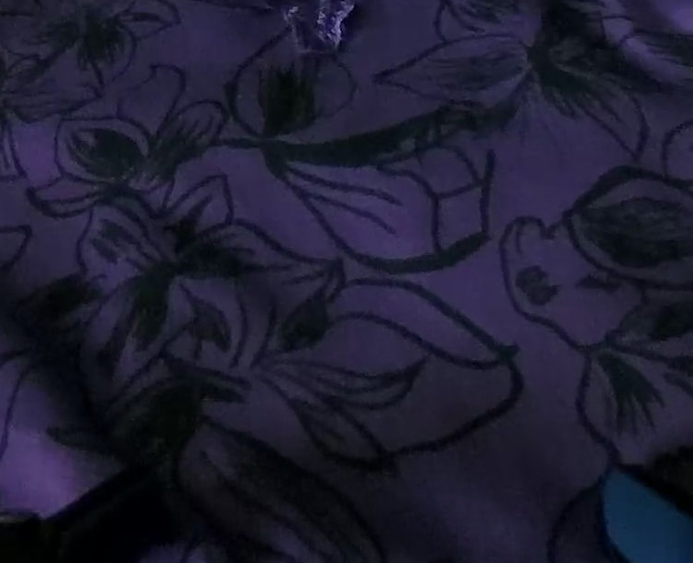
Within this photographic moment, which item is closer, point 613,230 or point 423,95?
point 613,230

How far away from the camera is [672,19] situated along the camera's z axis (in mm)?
238

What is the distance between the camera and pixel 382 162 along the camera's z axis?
214mm

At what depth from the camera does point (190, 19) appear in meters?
0.274

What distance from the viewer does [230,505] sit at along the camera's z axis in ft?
0.511

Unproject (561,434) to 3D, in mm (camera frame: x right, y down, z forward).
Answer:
(51, 36, 156)

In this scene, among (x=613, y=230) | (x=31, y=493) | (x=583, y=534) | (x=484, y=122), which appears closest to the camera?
(x=583, y=534)

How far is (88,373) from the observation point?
18.6 centimetres

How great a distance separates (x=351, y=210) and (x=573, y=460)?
98 mm

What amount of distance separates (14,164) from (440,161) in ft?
0.544

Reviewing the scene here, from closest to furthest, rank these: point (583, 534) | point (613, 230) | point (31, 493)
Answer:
1. point (583, 534)
2. point (31, 493)
3. point (613, 230)

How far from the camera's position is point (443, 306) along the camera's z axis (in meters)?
0.182

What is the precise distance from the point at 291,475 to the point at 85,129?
16.2 cm

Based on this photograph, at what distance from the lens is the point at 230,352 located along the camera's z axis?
18.3 centimetres

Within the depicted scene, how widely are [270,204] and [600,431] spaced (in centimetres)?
11.9

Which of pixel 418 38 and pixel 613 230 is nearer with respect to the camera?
pixel 613 230

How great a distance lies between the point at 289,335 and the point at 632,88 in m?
0.145

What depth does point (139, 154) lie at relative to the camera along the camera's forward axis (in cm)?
23.5

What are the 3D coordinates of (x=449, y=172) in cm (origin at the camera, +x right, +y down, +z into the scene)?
(3.1, -3.3, 20.7)

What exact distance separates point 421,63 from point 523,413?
13.8 cm

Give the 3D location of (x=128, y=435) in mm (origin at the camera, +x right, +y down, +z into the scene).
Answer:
(-58, 40, 172)

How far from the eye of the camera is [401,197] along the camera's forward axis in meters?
0.205
